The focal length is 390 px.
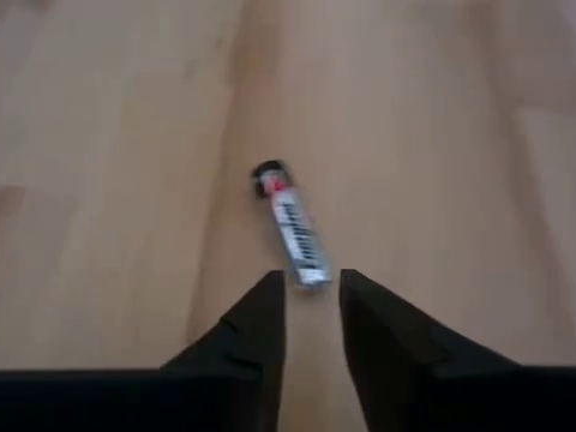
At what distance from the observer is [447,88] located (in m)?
0.205

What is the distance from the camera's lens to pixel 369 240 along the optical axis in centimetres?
15.7

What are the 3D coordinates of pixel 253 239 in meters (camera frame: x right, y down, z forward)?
(-0.013, 0.009, 0.150)

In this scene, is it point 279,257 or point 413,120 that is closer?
point 279,257

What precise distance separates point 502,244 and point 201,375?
0.164 metres

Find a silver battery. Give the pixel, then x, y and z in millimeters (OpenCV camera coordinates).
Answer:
(294, 228), at (2, 5, 148)

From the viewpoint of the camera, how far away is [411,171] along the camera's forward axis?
176 mm

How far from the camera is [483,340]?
0.144 meters

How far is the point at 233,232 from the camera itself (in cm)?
15.0

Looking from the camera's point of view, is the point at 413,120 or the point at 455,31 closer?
the point at 413,120

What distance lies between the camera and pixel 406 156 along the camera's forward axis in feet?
0.591

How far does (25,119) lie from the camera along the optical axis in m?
0.161

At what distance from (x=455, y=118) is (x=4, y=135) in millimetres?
205

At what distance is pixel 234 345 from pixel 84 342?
0.285ft

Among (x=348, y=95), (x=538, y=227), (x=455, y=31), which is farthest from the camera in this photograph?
(x=455, y=31)

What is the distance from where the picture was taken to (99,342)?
12.5 cm

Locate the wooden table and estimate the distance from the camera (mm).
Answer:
(70, 180), 151 mm

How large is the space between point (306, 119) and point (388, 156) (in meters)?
0.041

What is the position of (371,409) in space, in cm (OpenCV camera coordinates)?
(1.7, 4.1, 8.1)
